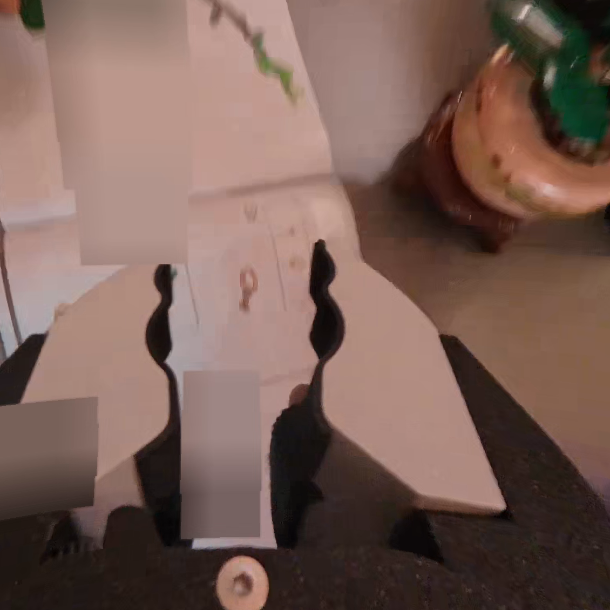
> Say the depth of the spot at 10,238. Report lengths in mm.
The depth is 182 millimeters.
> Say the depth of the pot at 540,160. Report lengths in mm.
About 189 millimeters.
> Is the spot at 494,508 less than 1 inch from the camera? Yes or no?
no
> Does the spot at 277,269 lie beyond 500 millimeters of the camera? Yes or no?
no
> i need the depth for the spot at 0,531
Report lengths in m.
It's roughly 0.054 meters from the lens.
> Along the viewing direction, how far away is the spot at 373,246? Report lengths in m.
It's 0.242 meters away.
